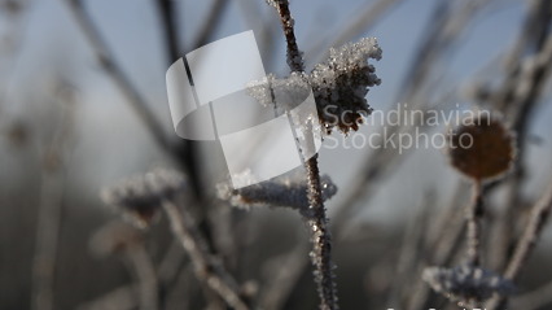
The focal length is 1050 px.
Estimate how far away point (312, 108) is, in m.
0.298
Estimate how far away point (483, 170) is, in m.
0.393
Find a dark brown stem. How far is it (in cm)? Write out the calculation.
Pixel: (474, 225)
Endpoints: (473, 265), (477, 180)
Apparent span = sqrt((477 - 473)**2 + (265 - 180)**2) = 85 px
Real span ~ 3.1 cm
Distance from the camera = focal length * real span / apparent span = 1050 * 3.1 / 85 = 38.3 cm
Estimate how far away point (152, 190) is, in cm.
41.3
